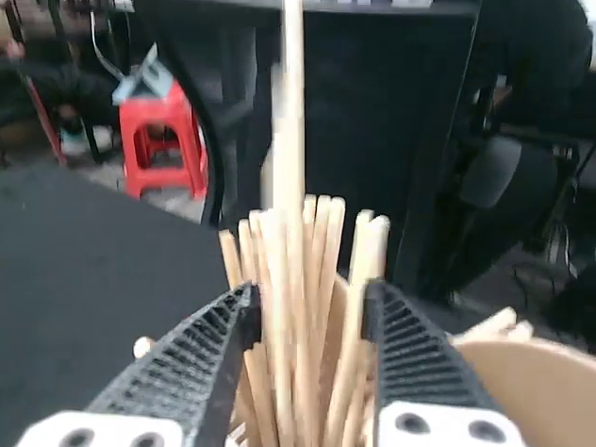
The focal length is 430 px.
1. At what distance from the camera does pixel 19,399 appear in inches?
11.6 inches
2. what is distance between pixel 416,72 and pixel 408,379
Give it in inches.
16.9 inches
3. how far is it pixel 102,381 to pixel 19,399
Give it in inches.
2.2 inches
4. Pixel 416,72 vs pixel 102,381: how much deeper into the scene is the first in inches?
6.0 inches
5. Along the optical axis, what's the offset from pixel 45,352 to pixel 171,196 in inches?
57.6 inches
6. Pixel 432,382 — depth in inches?
3.4 inches
7. Give the depth of pixel 408,379 relative to the camera. Give it in inches.
3.4 inches
